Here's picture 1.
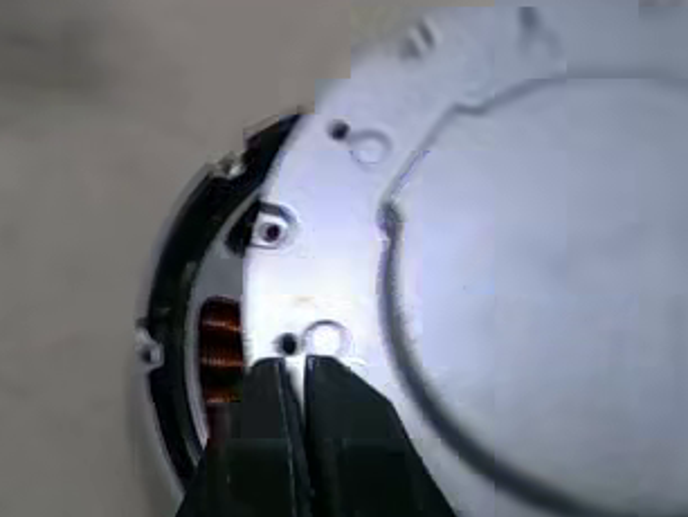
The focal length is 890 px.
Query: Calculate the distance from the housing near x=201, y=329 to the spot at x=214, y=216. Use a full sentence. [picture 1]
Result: The distance of the housing near x=201, y=329 from the spot at x=214, y=216 is about 1.7 cm.
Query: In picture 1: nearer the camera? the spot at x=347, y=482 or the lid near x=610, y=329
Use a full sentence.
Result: Between the spot at x=347, y=482 and the lid near x=610, y=329, the lens is nearest to the spot at x=347, y=482.
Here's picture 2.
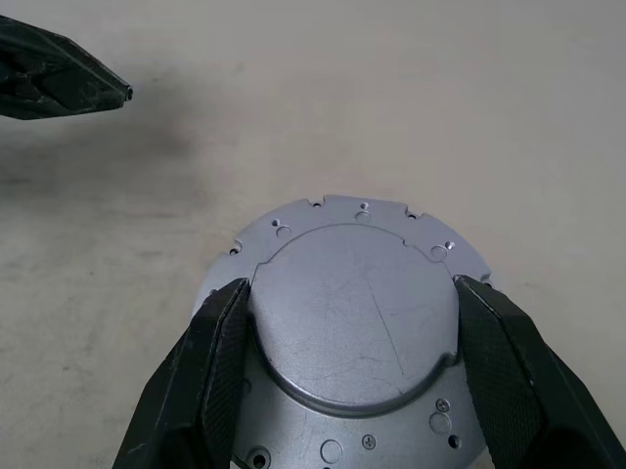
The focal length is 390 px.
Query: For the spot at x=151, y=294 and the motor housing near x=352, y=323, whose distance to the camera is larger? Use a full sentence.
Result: Between the spot at x=151, y=294 and the motor housing near x=352, y=323, the greater distance from the camera belongs to the spot at x=151, y=294.
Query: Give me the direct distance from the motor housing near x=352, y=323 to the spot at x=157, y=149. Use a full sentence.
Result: The real-world distance between the motor housing near x=352, y=323 and the spot at x=157, y=149 is approximately 13.4 cm.
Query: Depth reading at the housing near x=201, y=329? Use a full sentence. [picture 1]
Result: The depth of the housing near x=201, y=329 is 11.7 cm.
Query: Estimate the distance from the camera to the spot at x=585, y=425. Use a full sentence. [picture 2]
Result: The depth at the spot at x=585, y=425 is 6.0 cm.
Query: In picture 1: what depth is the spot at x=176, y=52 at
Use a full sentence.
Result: The distance between the lens and the spot at x=176, y=52 is 17.5 cm.
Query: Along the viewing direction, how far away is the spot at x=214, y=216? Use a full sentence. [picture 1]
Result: The camera sees the spot at x=214, y=216 at a depth of 12.4 cm.
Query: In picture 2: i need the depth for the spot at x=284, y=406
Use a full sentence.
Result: The spot at x=284, y=406 is at a depth of 8.7 cm.
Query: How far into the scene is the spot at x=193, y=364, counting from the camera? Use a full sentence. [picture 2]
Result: Along the camera's viewing axis, the spot at x=193, y=364 is 6.9 cm out.
